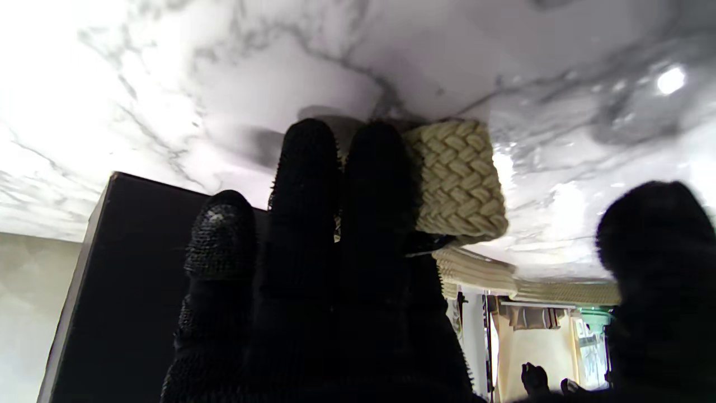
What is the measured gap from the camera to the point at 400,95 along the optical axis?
0.264ft

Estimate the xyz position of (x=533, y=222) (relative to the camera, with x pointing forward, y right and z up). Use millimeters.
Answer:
(185, 111, -11)

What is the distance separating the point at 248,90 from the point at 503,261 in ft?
1.10

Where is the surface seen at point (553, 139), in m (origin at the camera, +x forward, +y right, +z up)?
(0.095, 0.064, 0.021)

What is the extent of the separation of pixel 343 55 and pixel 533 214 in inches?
5.94

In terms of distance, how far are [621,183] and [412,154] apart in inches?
4.09

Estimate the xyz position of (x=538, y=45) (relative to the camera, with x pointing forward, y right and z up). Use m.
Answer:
(0.062, 0.039, 0.033)

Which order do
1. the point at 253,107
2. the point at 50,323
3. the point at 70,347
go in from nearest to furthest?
the point at 253,107
the point at 70,347
the point at 50,323

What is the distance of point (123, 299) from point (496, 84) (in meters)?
0.17

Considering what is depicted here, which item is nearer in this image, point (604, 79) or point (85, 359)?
point (604, 79)

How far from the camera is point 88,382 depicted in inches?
4.92

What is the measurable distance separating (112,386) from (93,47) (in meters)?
0.14

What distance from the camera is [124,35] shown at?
0.07m

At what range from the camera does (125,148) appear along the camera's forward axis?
4.74 inches

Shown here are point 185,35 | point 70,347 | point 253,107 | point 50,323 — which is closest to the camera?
point 185,35

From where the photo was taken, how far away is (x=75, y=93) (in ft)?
0.29

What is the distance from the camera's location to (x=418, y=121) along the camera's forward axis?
86 mm

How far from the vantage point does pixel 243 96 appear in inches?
3.33

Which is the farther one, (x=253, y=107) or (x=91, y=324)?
(x=91, y=324)

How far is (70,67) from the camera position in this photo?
7.7cm

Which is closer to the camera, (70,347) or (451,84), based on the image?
(451,84)

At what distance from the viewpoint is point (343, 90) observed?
80 millimetres

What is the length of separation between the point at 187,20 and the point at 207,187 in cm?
11.0
